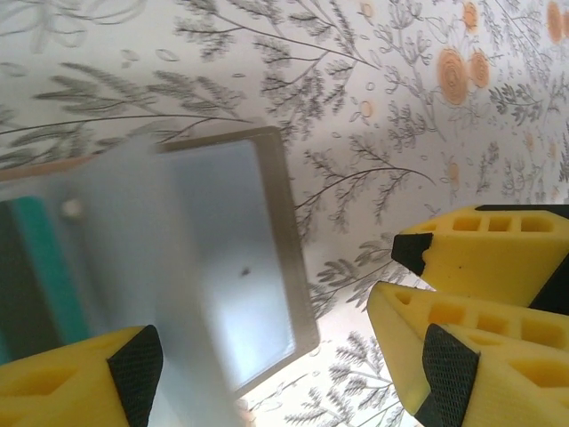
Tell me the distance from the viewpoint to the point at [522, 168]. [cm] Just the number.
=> 30.7
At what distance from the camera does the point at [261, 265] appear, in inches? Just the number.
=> 5.7
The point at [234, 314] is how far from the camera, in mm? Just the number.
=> 138
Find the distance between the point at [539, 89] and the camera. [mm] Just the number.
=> 329
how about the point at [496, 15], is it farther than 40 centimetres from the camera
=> No.
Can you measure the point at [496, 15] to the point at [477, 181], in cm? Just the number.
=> 13.9
